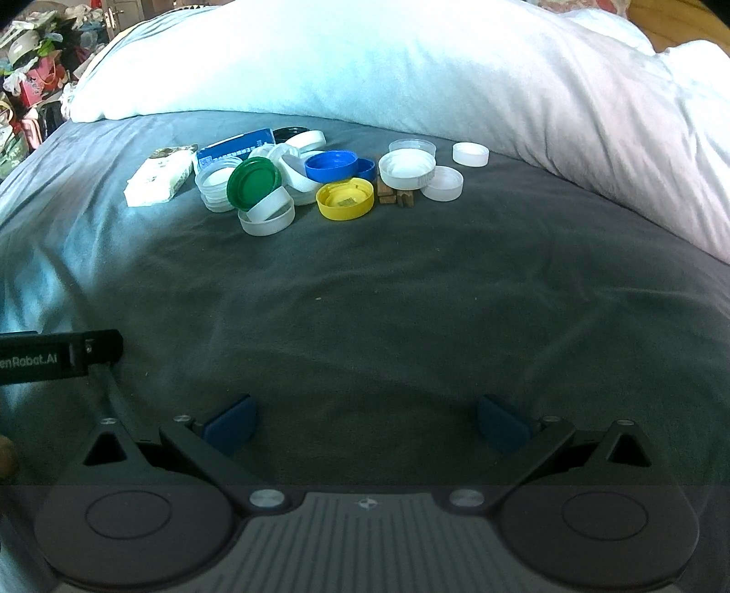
d(the blue lid seen at column 331, row 164, the green lid seen at column 252, row 182) (centimetres)	6.7
the blue lid seen at column 331, row 164 depth (centimetres)	25.3
the yellow lid seen at column 346, row 199–point column 583, row 560 distance (centimetres)	24.5
the green lid seen at column 252, row 182 depth estimate (centimetres)	22.2
